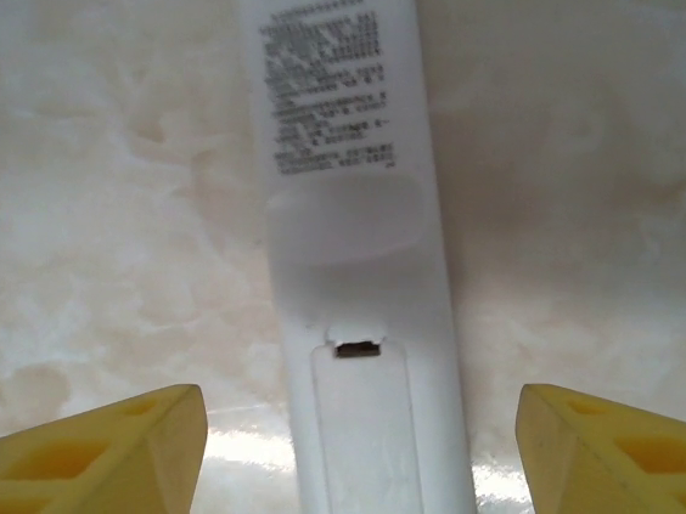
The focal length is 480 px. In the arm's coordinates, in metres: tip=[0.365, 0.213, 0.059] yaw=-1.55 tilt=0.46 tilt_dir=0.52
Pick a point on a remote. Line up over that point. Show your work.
Remote: at (347, 210)
Where the gripper would land: (387, 362)
Offset right in the image ≈ -0.011 m
Offset up in the image ≈ 0.038 m
Image right, in the arm's axes = (cos(yaw), sin(yaw)) = (cos(-1.55), sin(-1.55)) = (0.021, -1.000)
Image up, in the arm's axes = (-sin(yaw), cos(yaw)) = (1.000, 0.021)
Move = offset right · image right + offset up · image up = -0.011 · (0.021, -1.000) + 0.038 · (1.000, 0.021) = (0.038, 0.012) m
Target = tip + move = (0.365, 0.213) + (0.038, 0.012) = (0.403, 0.225) m
Length of the move = √(0.038² + 0.012²) = 0.040 m
Lined up before the move (within 0.02 m)? 0.040 ≥ 0.02, so no
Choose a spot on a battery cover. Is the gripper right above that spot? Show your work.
Battery cover: at (363, 430)
Where the gripper would land: (387, 362)
Offset right in the image ≈ -0.006 m
Offset up in the image ≈ -0.019 m
Image right, in the arm's axes = (cos(yaw), sin(yaw)) = (cos(-1.55), sin(-1.55)) = (0.021, -1.000)
Image up, in the arm's axes = (-sin(yaw), cos(yaw)) = (1.000, 0.021)
Move = offset right · image right + offset up · image up = -0.006 · (0.021, -1.000) + (-0.019) · (1.000, 0.021) = (-0.019, 0.006) m
Target = tip + move = (0.365, 0.213) + (-0.019, 0.006) = (0.346, 0.219) m
Length of the move = √((-0.019)² + 0.006²) = 0.01992 m
Lined up (within 0.02 m)? 0.01992 < 0.02, so yes
